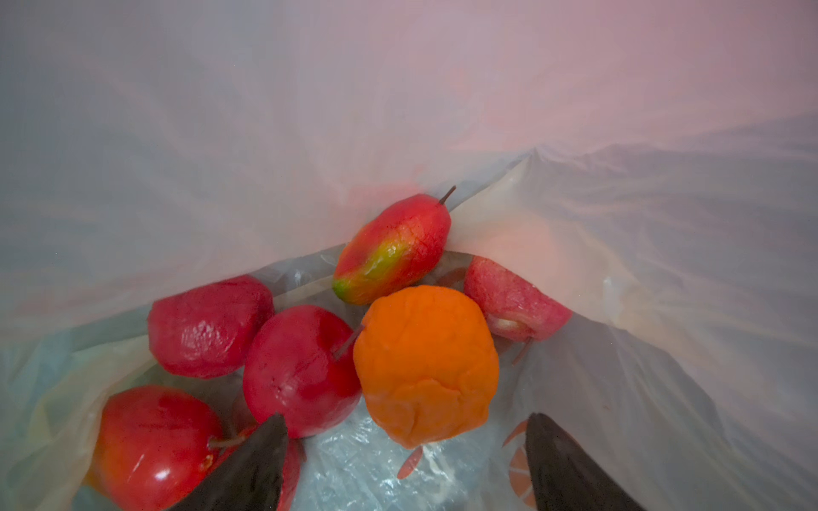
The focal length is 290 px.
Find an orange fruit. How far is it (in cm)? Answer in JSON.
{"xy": [404, 343], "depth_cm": 12.5}
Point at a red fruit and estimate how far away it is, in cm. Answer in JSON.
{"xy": [205, 323], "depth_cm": 15.6}
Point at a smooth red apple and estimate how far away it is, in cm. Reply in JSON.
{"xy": [524, 316], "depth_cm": 16.6}
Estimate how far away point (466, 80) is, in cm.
23.6
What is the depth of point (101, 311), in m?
0.208
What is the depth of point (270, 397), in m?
0.135
